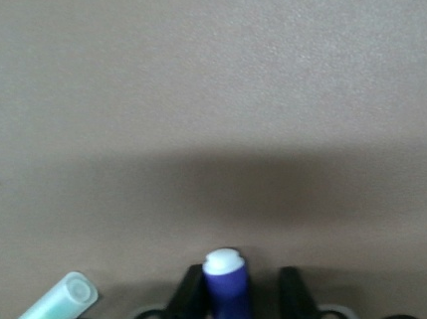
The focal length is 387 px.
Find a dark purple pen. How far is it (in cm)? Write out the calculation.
Location: (231, 307)
Opposite edges: (212, 315), (250, 310)
Size in pixels = sqrt((250 - 212)**2 + (315 - 310)**2) = 38 px
Actual size ~ 1.4 cm
Depth = focal length * actual size / size in pixels = 387 * 1.4 / 38 = 14.3 cm
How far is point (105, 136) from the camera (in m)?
0.150
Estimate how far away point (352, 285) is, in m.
0.150
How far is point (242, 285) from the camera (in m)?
0.142
